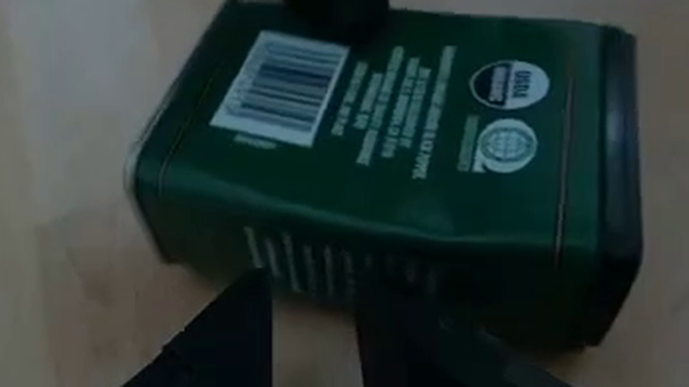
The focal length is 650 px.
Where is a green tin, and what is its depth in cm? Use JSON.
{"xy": [413, 157], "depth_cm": 10.7}
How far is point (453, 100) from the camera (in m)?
0.11
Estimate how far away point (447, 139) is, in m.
0.11
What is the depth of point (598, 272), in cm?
9.3
